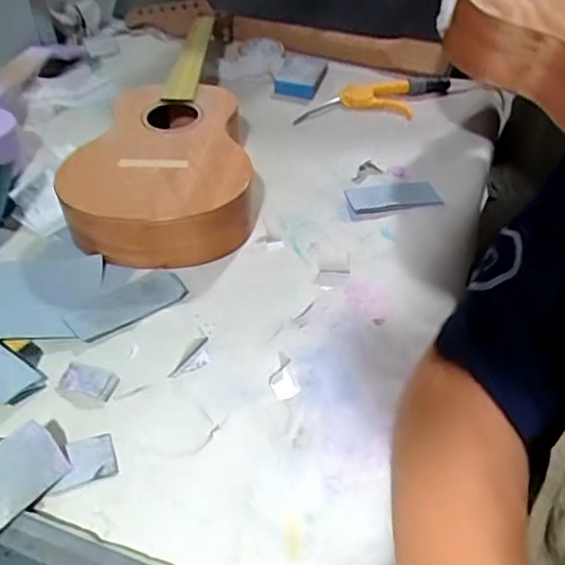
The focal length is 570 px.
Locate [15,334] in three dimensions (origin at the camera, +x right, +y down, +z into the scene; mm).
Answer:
(-281, 54, 597)

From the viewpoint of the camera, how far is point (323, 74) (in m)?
0.900

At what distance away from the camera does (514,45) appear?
67.2 centimetres

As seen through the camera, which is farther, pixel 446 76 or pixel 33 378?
pixel 446 76

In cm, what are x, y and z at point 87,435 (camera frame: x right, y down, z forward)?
(-18.1, 14.3, 52.8)

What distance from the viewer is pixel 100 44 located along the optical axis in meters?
1.038

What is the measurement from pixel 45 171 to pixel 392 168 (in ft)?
1.559

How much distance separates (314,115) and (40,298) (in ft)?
1.598

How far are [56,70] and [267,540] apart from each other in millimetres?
867

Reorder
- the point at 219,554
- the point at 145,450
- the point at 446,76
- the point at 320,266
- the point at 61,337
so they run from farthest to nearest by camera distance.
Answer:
the point at 446,76 > the point at 320,266 > the point at 61,337 > the point at 145,450 > the point at 219,554

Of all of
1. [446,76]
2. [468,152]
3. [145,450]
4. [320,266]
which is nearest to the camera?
[145,450]

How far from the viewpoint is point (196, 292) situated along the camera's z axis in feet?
2.133

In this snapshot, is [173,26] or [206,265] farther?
[173,26]

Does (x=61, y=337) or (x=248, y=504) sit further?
(x=61, y=337)

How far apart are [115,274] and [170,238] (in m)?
0.086

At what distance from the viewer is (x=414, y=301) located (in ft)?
2.079

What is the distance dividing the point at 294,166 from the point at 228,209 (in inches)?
6.81

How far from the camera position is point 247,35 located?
94.1 cm

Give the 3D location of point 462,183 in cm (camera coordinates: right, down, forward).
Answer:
(24.9, -13.7, 78.6)

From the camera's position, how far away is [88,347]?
0.594 metres

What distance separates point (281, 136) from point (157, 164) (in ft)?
0.761

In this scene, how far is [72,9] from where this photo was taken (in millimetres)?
1070

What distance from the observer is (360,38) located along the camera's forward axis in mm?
877
